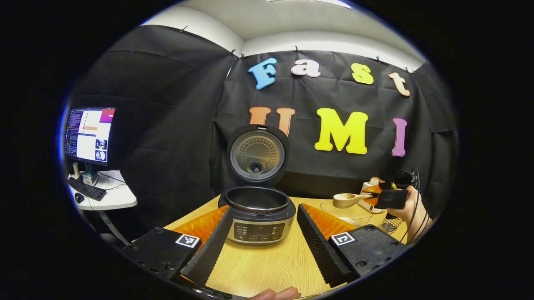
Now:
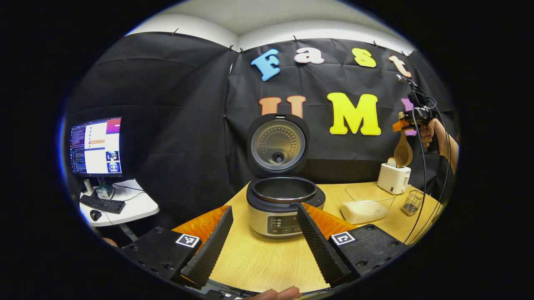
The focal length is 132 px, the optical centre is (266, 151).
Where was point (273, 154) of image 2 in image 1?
[251, 164]
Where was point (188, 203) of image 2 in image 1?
[167, 201]
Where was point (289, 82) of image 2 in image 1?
[282, 93]
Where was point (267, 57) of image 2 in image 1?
[264, 66]
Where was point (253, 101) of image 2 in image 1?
[243, 108]
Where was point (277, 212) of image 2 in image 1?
[245, 220]
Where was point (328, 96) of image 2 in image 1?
[318, 111]
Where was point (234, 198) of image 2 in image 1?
[210, 202]
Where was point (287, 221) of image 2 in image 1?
[253, 230]
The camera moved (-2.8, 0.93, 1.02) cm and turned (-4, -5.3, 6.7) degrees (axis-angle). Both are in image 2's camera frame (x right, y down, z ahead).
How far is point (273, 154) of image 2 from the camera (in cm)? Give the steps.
In image 1: (251, 164)
Lens distortion: small
Without the rotation = (251, 164) rotated by (4, 5.3, -6.7) degrees = (264, 156)
Parallax in x = 264 − 273 = -9 px, too small to triangulate
Depth by eye ≈ 44.2 cm
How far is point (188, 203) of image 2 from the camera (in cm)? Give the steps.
In image 1: (167, 201)
Lens distortion: too large to triangulate
Depth by eye ≈ 70.3 cm
